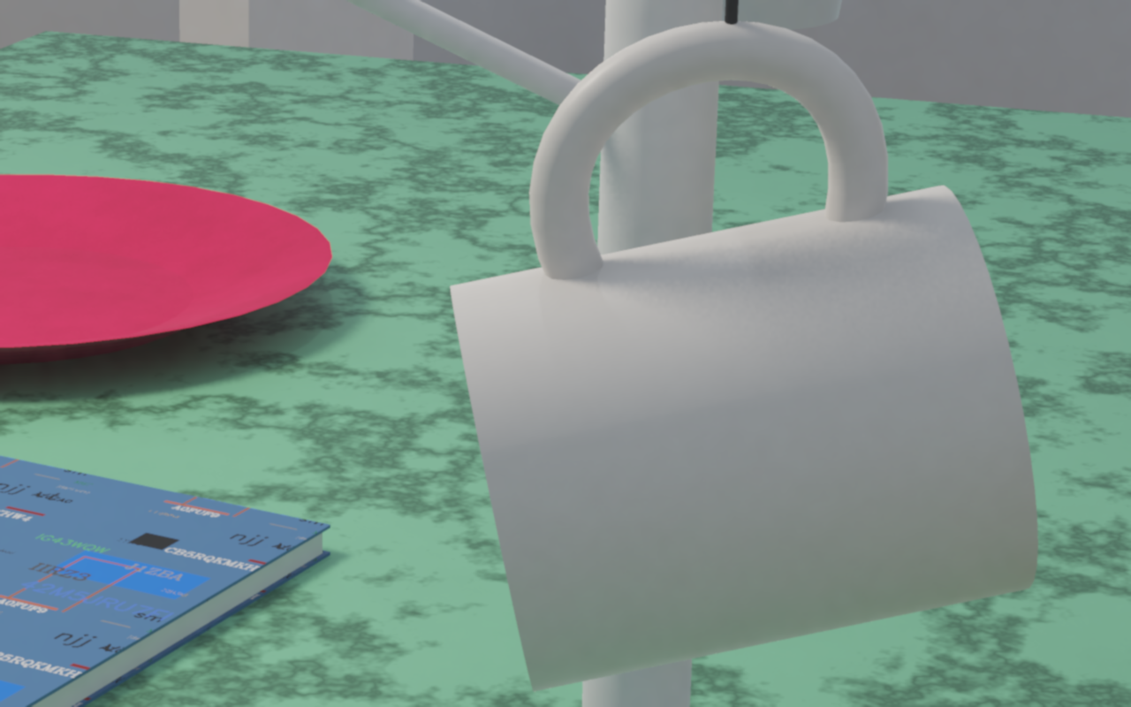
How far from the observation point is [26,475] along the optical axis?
83.2 cm

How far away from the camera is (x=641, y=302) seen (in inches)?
17.45

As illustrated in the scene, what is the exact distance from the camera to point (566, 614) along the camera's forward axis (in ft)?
1.439

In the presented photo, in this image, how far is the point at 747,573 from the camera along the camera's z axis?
17.28 inches

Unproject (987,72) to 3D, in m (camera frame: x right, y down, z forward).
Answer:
(0.565, -0.377, 3.641)

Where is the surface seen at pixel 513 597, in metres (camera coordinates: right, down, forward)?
(-0.008, 0.039, 0.436)

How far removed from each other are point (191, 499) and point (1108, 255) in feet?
1.625

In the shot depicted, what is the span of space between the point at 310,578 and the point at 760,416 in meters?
0.371

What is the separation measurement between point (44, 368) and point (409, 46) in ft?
5.929

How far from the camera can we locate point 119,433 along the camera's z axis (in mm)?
902

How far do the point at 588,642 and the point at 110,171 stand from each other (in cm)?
85.0

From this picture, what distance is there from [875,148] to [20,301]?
2.089 ft

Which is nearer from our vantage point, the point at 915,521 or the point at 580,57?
the point at 915,521

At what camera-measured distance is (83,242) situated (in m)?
1.111

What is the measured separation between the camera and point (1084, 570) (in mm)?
808

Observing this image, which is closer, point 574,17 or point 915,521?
point 915,521

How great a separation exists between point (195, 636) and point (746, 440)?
34.0cm

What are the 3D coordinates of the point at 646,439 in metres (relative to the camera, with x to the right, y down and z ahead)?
(0.013, 0.014, 0.432)

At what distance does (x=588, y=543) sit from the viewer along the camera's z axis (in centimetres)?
43.3

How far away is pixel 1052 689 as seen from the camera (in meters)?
0.724
